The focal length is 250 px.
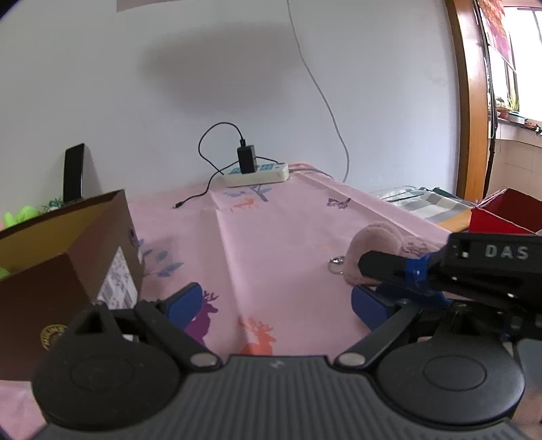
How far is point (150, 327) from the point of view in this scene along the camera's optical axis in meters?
0.072

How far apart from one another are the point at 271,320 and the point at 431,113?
1150 mm

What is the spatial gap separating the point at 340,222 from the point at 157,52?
646 millimetres

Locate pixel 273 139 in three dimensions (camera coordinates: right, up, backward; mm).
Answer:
(-17, 257, -729)

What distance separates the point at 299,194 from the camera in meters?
0.533

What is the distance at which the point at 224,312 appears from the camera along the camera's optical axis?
22.2 cm

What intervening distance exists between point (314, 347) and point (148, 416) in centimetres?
16.1

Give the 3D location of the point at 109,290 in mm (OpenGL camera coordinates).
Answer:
(-136, -53, -164)

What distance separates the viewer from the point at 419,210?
61.8 centimetres

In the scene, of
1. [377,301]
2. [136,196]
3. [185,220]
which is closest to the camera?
[377,301]

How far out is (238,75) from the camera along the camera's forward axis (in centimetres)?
62.0

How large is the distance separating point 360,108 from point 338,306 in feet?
2.582

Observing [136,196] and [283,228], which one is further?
[136,196]

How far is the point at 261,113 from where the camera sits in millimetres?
687

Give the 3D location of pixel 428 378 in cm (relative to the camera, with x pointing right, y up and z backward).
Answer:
(3.7, -3.8, -4.6)

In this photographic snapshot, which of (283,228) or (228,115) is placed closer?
(283,228)

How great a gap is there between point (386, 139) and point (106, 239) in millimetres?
957

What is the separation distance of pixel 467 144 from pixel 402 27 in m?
0.701

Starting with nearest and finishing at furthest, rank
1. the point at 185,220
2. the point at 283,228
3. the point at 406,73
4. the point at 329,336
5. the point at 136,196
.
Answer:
the point at 329,336
the point at 283,228
the point at 185,220
the point at 136,196
the point at 406,73

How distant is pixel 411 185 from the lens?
39.57 inches

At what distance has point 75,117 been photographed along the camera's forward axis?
48.5 cm

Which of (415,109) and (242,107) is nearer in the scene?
(242,107)

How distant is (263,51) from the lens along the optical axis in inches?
24.13
